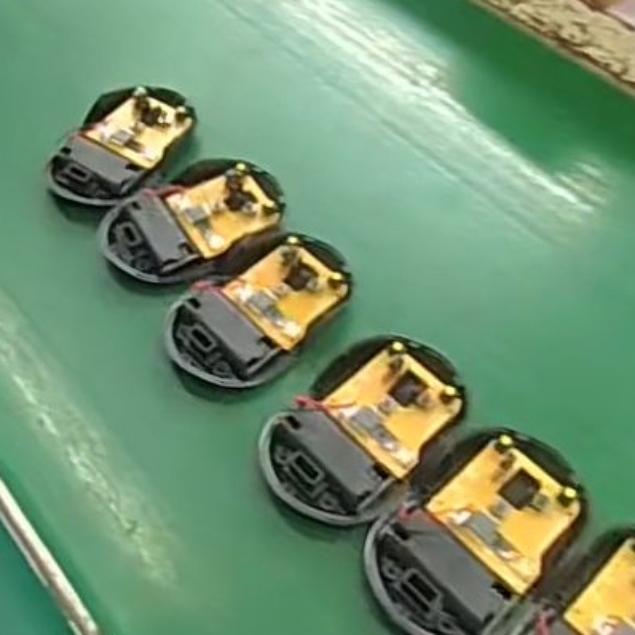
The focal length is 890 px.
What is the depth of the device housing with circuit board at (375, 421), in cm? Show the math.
Edges: (431, 348), (288, 510)
Physical span ≈ 9.1 cm
Apparent span = √((431 - 288)² + (510 - 348)²) = 216 px
Distance from the camera = focal length · physical span / apparent span = 890 · 9.1 / 216 = 37.5 cm
